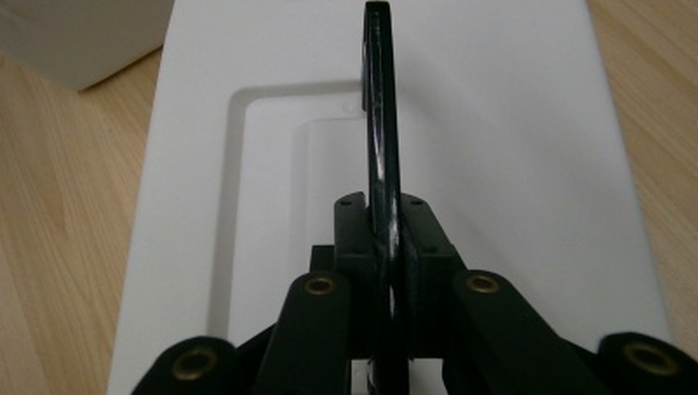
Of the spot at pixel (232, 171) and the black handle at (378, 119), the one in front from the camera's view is the black handle at (378, 119).
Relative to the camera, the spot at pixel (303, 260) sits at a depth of 6.8 in.
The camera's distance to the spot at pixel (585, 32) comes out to 7.4 in.
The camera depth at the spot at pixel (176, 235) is 7.0 in.
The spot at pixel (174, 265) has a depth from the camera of 6.8 in.
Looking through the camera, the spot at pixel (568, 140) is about 6.8 in away.
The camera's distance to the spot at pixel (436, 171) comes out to 6.9 in.
